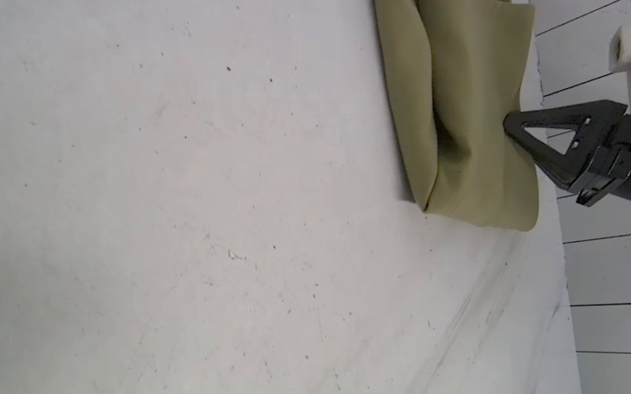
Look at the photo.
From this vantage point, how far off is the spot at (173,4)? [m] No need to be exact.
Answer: Estimated at 0.18 meters.
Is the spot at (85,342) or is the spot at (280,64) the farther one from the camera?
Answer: The spot at (280,64) is further.
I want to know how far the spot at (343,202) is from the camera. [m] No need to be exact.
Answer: Roughly 0.25 meters.
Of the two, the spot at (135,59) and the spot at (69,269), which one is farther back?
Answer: Farther: the spot at (135,59)
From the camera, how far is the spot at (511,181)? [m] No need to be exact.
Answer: That's 0.43 meters.
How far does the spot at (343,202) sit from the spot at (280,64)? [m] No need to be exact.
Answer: 0.07 meters or so.
